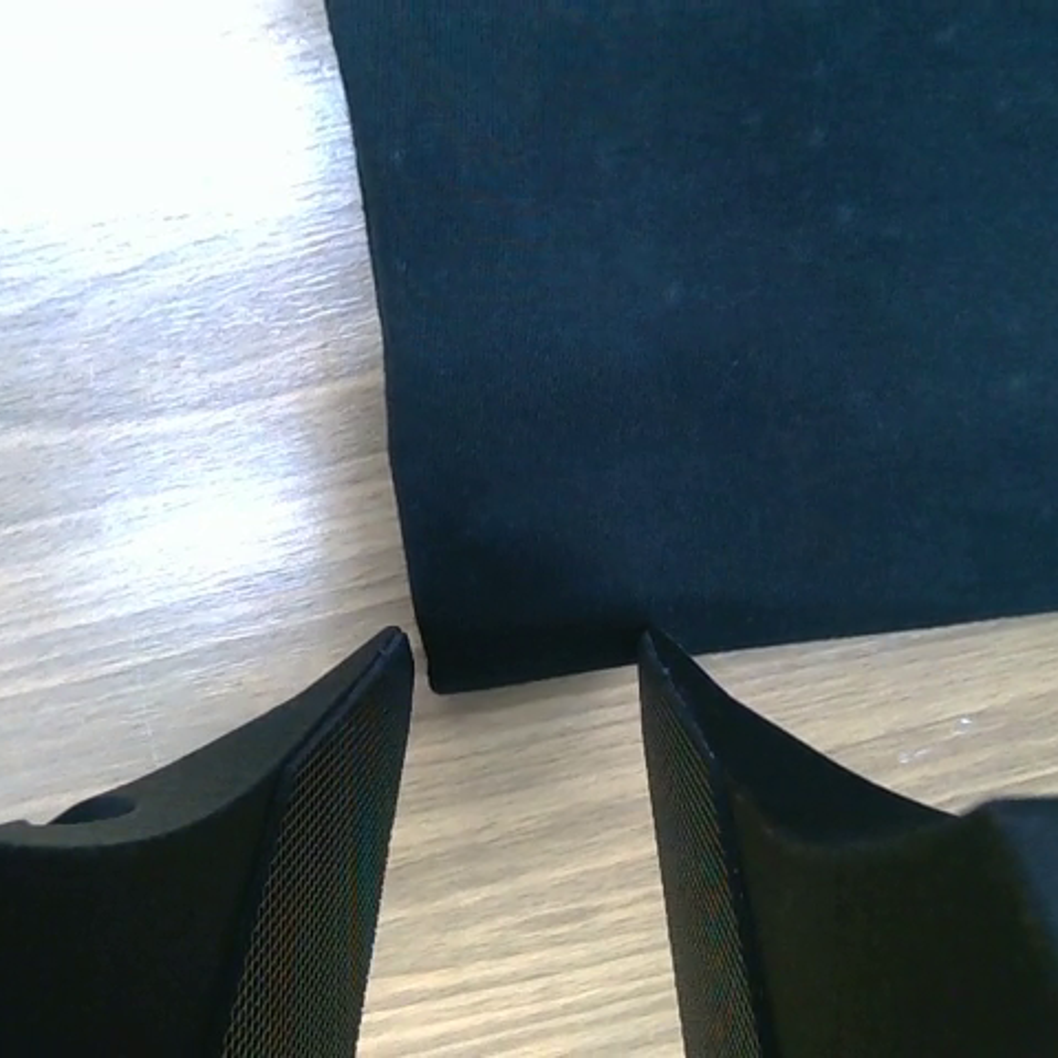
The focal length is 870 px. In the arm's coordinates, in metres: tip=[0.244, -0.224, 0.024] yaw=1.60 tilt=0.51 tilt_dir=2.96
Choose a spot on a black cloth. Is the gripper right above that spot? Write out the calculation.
Black cloth: pixel (807, 318)
Going straight down, the gripper lands at: (516, 624)
Offset right in the picture ~ 0.050 m
Offset up in the picture ~ 0.054 m
Picture right, in the arm's axes = (cos(yaw), sin(yaw)) = (cos(1.60), sin(1.60)) = (-0.029, 1.000)
Picture up, in the arm's axes = (-sin(yaw), cos(yaw)) = (-1.000, -0.029)
Move = offset right * picture right + offset up * picture up = 0.050 * (-0.029, 1.000) + 0.054 * (-1.000, -0.029) = (-0.055, 0.048) m
Goal = tip + move = (0.244, -0.224) + (-0.055, 0.048) = (0.189, -0.176) m
Length of the move = sqrt((-0.055)**2 + 0.048**2) = 0.073 m
Lined up (within 0.02 m)? 0.073 >= 0.02, so no
